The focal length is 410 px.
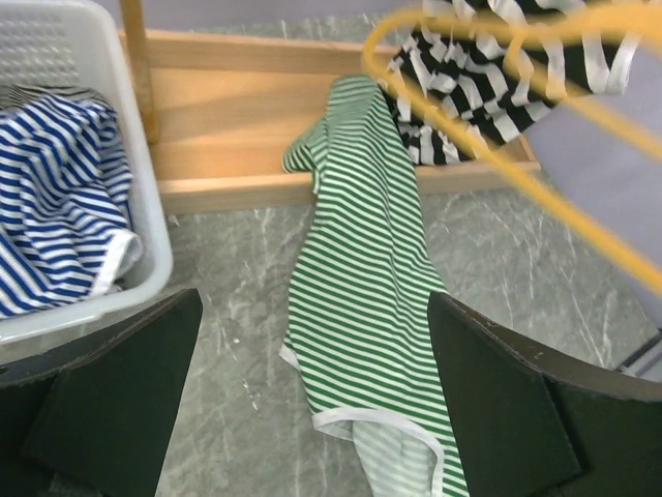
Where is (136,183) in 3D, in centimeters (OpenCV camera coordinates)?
(-18.0, -6.3, 37.5)

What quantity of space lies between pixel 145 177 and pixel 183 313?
0.28 m

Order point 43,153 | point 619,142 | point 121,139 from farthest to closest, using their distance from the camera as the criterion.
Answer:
point 619,142 → point 121,139 → point 43,153

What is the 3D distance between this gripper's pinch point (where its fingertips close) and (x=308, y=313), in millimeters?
287

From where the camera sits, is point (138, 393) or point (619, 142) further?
point (619, 142)

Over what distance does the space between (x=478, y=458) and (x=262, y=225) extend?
0.42 metres

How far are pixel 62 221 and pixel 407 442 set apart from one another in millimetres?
389

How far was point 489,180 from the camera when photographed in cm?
60.8

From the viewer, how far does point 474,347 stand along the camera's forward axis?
4.00 inches

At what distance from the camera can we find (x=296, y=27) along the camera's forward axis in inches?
25.84

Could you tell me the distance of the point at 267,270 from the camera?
477mm

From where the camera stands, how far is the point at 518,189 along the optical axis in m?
0.66

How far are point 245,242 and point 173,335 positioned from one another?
0.36 m

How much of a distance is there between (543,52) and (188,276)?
449 millimetres

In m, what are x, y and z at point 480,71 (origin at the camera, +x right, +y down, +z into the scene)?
(0.178, -0.211, 0.475)

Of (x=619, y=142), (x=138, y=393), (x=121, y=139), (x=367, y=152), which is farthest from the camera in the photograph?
(x=619, y=142)

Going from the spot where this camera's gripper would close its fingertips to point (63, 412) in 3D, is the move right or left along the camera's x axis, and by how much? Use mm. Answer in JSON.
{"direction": "left", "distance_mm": 43}

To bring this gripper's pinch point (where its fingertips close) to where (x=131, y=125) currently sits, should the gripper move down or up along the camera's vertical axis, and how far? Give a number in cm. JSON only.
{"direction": "up", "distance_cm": 13.7}

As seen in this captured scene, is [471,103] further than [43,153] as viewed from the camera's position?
Yes

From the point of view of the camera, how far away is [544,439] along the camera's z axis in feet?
0.23

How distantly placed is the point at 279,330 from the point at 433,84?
0.35 meters

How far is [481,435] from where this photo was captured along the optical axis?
0.318ft

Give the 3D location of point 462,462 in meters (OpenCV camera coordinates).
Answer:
(0.037, 0.058, 0.110)

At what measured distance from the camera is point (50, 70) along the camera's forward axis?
0.46m

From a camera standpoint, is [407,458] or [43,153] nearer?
[43,153]

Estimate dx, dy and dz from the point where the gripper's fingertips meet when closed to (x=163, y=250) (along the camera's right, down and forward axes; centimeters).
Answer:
(-13.6, -1.9, 19.6)

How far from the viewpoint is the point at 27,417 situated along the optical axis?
0.07 metres
